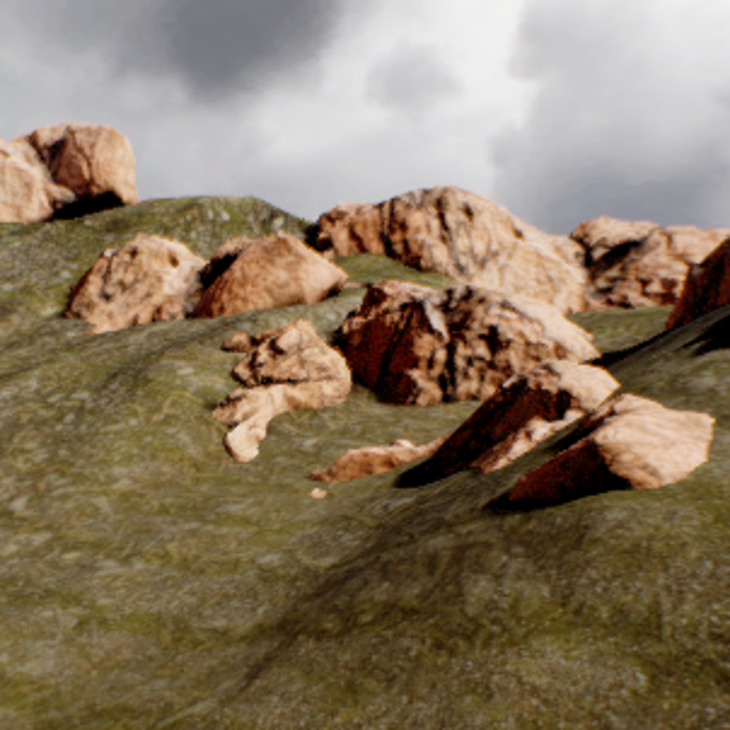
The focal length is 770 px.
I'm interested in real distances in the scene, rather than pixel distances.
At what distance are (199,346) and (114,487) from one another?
1365 centimetres

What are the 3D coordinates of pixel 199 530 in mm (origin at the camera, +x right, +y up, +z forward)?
(-4967, -4933, 22041)

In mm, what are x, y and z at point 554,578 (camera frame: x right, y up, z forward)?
(2859, -3354, 12080)

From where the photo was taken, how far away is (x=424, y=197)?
73.8 metres

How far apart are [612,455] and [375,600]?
478 centimetres

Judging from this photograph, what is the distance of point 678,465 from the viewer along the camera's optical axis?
46.5 feet

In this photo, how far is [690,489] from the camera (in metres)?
13.5

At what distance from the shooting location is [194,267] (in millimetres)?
56629

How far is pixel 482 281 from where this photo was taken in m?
66.8

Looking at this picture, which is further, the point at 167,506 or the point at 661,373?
the point at 167,506

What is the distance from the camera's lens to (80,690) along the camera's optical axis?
1324 cm

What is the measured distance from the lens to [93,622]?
53.2ft

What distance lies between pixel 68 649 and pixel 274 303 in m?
34.1

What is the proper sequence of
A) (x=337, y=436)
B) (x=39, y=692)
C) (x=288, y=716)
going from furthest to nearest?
(x=337, y=436) > (x=39, y=692) > (x=288, y=716)

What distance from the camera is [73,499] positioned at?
25.3 meters

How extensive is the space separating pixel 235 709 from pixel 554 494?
6.86 meters

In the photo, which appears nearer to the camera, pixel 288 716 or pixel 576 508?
pixel 288 716

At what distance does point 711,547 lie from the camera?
11759 mm

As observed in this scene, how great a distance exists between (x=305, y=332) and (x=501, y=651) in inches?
1119

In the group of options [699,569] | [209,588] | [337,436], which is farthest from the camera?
[337,436]

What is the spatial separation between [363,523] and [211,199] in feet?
215

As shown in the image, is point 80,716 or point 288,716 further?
point 80,716

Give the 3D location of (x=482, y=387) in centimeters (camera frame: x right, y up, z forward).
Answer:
(501, -126, 3606)
